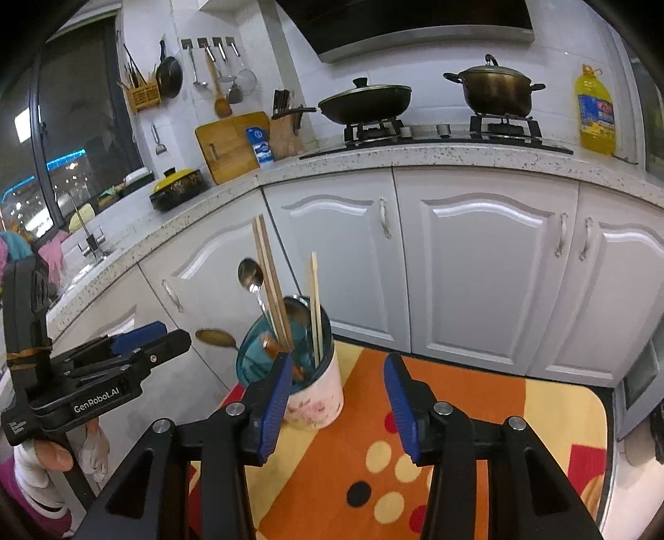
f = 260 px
the blurred spoon-like bowl seen at (214,337)-the surface at (245,429) closer to camera: the surface at (245,429)
the surface at (209,258) depth estimate: 26 in
the surface at (495,163) depth value: 15 in
the surface at (300,184) z distance from camera: 27 in
sensor-to-surface at (392,123) distance: 28 in
the surface at (260,489) depth from viewpoint: 10 in
the surface at (256,104) depth: 37 in
